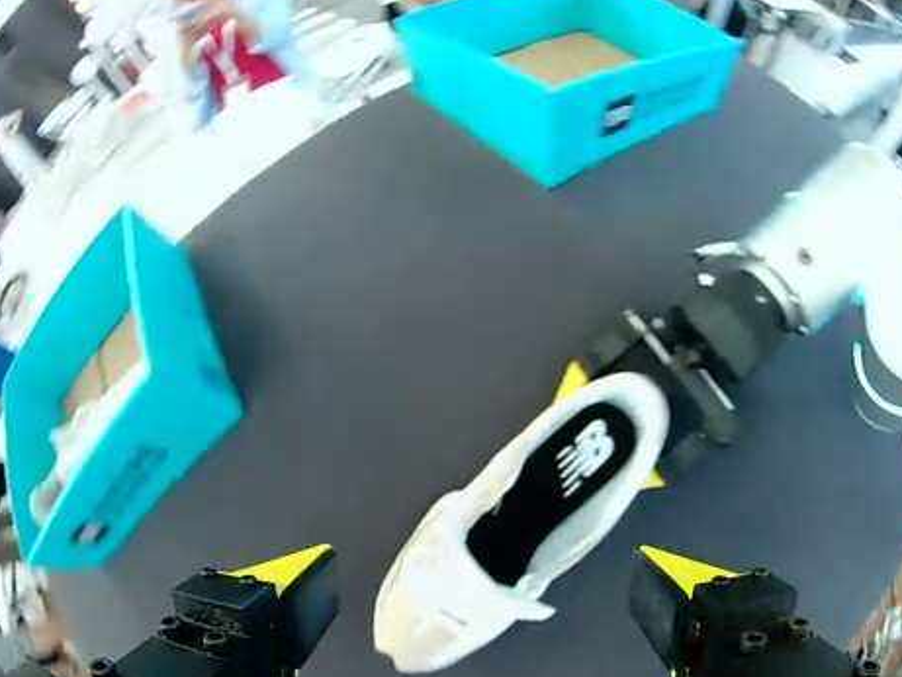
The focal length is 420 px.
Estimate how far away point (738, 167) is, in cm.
42.7
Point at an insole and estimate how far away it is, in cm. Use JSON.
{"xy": [591, 447], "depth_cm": 31.6}
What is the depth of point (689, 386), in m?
0.283
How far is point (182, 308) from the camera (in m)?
0.364
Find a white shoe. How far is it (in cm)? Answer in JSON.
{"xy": [474, 572], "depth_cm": 24.4}
